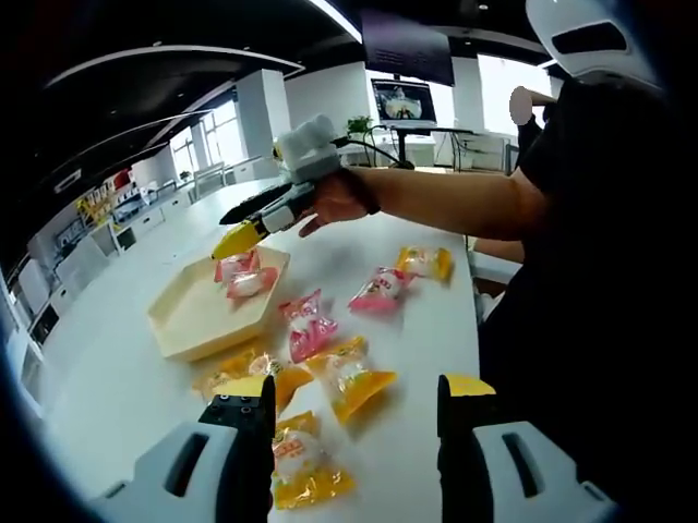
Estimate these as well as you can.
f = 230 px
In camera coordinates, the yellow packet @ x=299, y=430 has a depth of 12.0 cm.
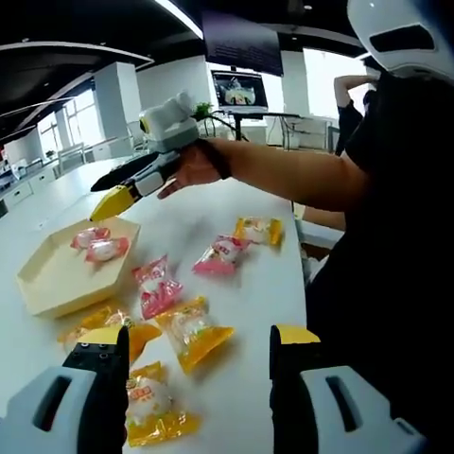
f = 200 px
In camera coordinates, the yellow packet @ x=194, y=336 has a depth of 14.1 cm.
